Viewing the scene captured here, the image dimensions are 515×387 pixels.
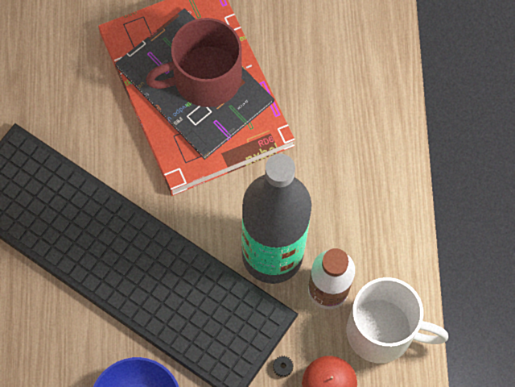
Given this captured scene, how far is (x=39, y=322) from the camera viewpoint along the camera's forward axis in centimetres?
149.3

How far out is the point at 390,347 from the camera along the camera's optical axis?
4.599 feet

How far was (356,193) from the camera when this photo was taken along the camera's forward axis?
5.099 feet

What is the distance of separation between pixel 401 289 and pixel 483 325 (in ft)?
2.883

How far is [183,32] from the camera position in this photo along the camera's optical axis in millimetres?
1514

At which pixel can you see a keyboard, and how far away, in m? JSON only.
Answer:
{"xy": [135, 265], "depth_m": 1.504}

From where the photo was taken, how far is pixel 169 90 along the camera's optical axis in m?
1.562

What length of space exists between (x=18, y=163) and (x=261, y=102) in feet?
1.032

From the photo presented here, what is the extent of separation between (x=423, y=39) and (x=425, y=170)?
3.115 ft

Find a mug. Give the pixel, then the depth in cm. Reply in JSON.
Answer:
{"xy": [388, 321], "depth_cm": 149.5}

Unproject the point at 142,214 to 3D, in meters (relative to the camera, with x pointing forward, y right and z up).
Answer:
(1.526, -0.143, -0.026)

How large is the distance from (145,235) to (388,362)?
0.333 meters

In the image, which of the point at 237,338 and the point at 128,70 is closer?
the point at 237,338

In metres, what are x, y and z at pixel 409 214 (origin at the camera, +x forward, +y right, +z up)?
(1.546, 0.190, -0.026)

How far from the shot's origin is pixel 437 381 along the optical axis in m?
1.476

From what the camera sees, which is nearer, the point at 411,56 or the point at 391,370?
the point at 391,370

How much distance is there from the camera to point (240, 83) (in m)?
1.562

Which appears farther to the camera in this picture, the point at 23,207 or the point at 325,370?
the point at 23,207

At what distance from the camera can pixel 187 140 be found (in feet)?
5.085
